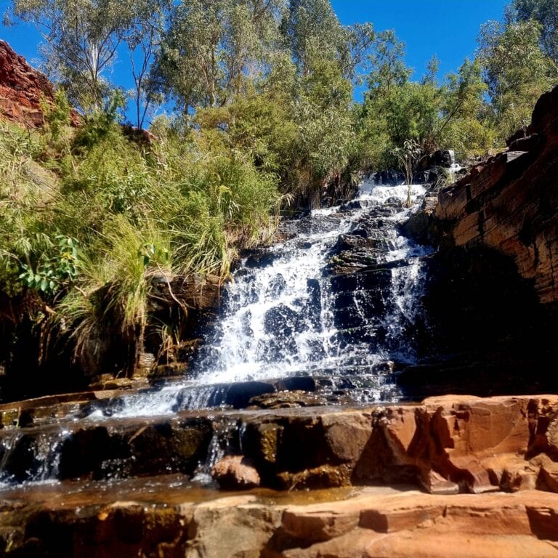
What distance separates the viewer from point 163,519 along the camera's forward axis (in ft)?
7.84

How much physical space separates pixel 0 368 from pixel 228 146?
8461 millimetres

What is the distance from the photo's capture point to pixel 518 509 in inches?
76.6

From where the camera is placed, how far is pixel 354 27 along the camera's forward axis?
2148cm

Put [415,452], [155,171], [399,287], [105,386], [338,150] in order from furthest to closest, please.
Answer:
[338,150], [155,171], [399,287], [105,386], [415,452]

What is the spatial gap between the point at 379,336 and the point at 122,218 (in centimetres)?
455

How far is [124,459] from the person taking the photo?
11.5 ft

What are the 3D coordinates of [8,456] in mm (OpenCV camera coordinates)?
(-2280, 1496, 3703)

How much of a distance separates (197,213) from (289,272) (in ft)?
6.55

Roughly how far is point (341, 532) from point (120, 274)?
5.13m

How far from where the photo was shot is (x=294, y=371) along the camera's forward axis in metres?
6.04

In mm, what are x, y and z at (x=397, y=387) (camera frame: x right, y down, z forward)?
(1289, 1179, 4770)

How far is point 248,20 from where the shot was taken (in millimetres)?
17766

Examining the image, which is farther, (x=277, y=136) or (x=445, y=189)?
(x=277, y=136)

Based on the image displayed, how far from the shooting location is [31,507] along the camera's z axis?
9.25 ft

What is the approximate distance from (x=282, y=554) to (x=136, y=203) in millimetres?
6925

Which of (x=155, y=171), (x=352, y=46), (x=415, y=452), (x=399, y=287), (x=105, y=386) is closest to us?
(x=415, y=452)

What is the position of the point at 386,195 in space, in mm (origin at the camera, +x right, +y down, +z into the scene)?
(3245, -2541, 13312)

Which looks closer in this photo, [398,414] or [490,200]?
[398,414]

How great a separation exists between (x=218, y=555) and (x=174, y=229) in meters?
6.15

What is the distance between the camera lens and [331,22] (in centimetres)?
2294

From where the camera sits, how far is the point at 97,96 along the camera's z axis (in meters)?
16.7
